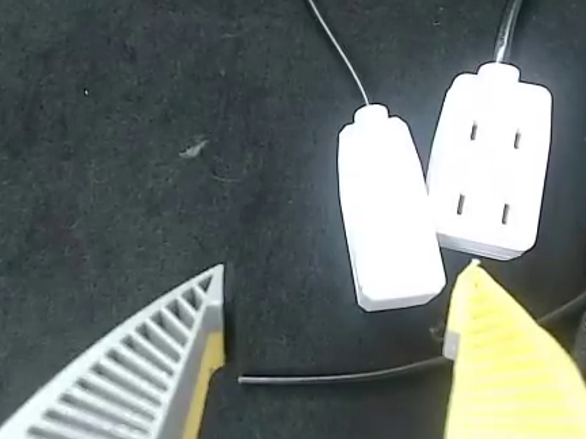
Compute the depth of the outlet socket at (494, 161) in camera coordinates. Measure in metres. No need to be exact.
Answer:
0.17 meters
Work out how far the spot at (510, 121) is from the camera's viewpoint. Measure in metres. No need to be exact.
Answer:
0.17 meters
How much further from the lens than the spot at (564, 400) is the spot at (193, 245)? Measure in metres. No need to be exact.
Answer:
0.08 meters
